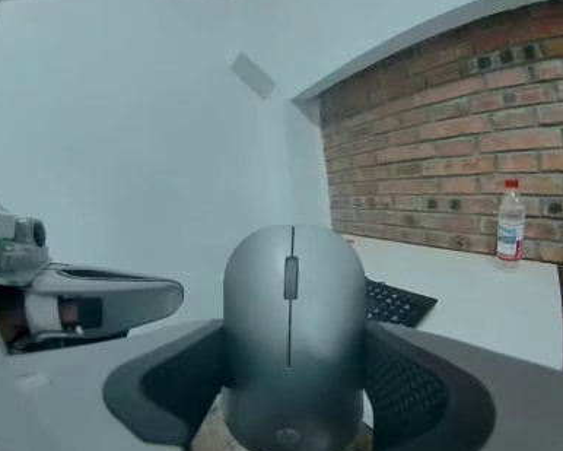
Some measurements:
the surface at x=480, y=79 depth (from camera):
40.9cm
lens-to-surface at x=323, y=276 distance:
8.5cm
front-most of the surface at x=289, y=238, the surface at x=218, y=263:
The surface at x=289, y=238
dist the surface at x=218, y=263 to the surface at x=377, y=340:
93.4cm
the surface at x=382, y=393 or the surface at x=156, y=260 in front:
The surface at x=382, y=393
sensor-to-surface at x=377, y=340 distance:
7.5cm
